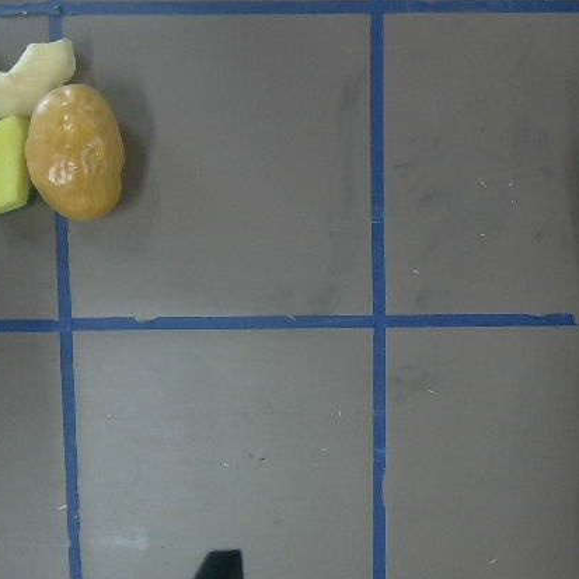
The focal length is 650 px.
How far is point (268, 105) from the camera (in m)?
0.49
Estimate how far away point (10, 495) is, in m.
0.52
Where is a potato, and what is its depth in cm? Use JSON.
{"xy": [75, 147], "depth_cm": 44.8}
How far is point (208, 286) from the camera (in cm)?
50.6
